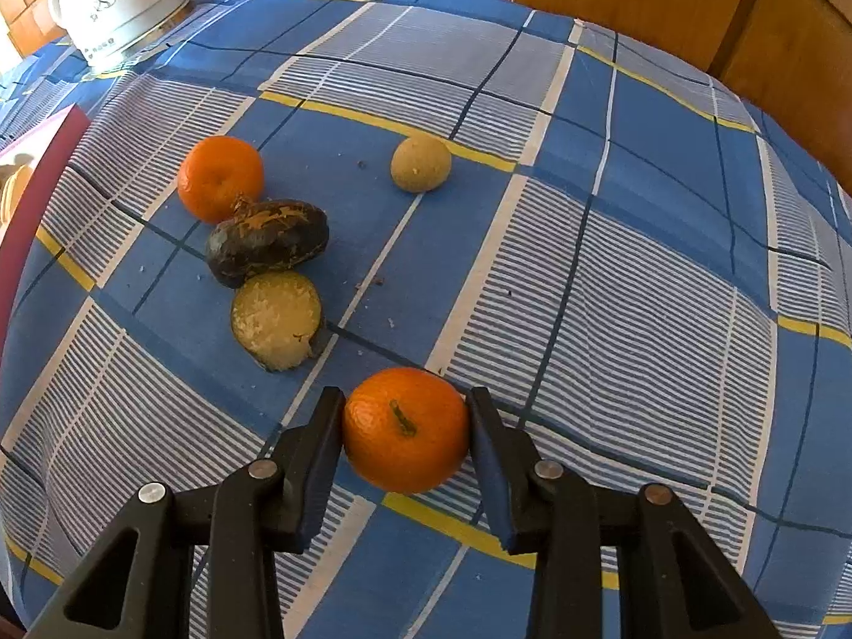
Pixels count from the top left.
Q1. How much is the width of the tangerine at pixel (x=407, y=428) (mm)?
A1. About 35 mm

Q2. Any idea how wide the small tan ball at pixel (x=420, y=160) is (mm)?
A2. About 26 mm

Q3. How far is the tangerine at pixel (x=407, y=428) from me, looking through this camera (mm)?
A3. About 92 mm

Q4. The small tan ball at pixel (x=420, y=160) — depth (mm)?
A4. About 160 mm

